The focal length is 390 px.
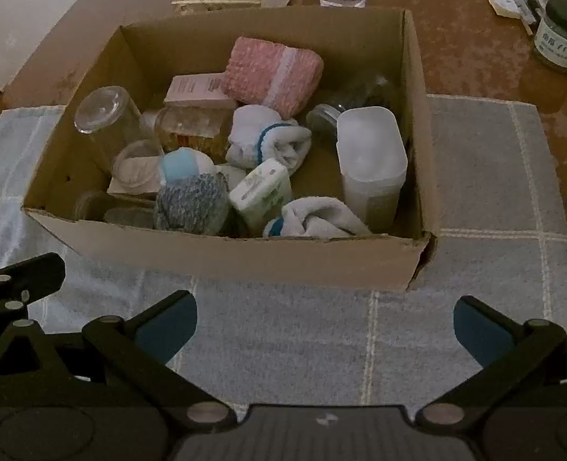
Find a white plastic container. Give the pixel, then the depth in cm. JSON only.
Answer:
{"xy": [371, 159], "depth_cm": 25.9}

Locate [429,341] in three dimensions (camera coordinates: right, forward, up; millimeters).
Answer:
(107, 276, -84)

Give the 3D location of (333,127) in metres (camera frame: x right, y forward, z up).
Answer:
(0.040, 0.315, 0.083)

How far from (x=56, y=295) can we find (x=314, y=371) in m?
0.252

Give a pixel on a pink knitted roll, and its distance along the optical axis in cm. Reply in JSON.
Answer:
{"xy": [273, 70], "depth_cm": 33.7}

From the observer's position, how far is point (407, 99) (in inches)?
11.85

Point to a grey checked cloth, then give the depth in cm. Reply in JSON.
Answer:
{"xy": [491, 180], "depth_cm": 32.5}

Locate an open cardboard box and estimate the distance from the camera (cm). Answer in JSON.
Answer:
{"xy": [244, 255], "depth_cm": 25.0}

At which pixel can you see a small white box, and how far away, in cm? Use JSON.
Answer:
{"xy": [260, 188], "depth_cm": 28.1}

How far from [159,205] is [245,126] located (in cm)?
9.9

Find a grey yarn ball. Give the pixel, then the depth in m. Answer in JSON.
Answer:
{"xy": [193, 204], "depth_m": 0.268}

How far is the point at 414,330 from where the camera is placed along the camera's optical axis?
11.10 inches

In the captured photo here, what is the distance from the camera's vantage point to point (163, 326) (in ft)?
0.361

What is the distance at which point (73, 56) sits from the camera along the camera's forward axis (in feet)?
1.717

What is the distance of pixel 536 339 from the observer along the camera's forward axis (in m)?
0.074

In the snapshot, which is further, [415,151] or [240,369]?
[240,369]

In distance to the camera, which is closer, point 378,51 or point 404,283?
point 404,283

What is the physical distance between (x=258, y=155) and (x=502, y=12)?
1.356 feet

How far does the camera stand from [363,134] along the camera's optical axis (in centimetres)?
26.8

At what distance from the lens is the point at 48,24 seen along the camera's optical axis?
1.315m

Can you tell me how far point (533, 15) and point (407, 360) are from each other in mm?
485

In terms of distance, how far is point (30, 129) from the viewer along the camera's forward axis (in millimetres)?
452

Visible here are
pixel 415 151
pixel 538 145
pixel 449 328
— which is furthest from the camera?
pixel 538 145
